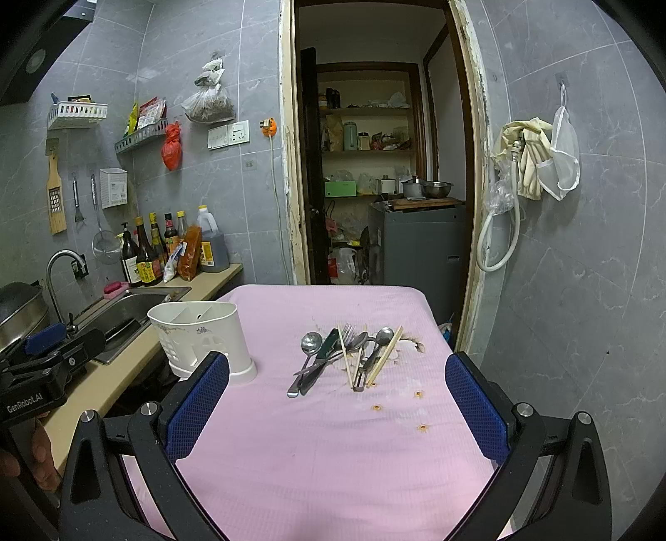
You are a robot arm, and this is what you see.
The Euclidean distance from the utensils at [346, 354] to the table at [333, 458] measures 0.205 m.
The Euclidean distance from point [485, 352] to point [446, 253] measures 0.565 m.
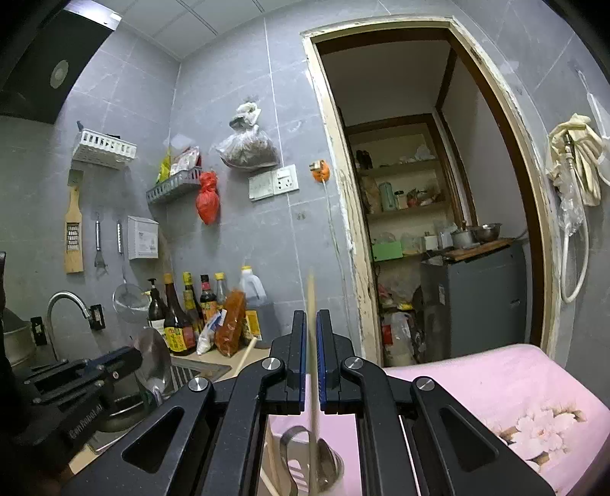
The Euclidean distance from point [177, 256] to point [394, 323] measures 1.391 m.
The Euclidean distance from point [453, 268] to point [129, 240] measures 1.326 m.
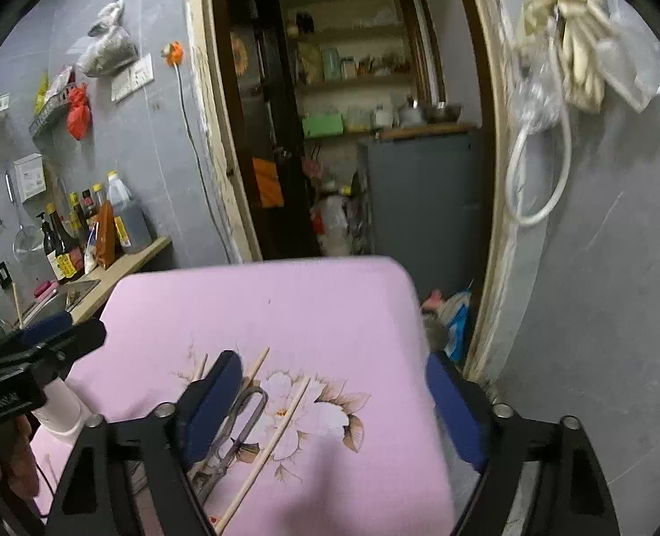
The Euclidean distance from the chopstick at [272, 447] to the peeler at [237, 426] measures 0.041 m.
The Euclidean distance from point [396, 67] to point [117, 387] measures 2.046 m.
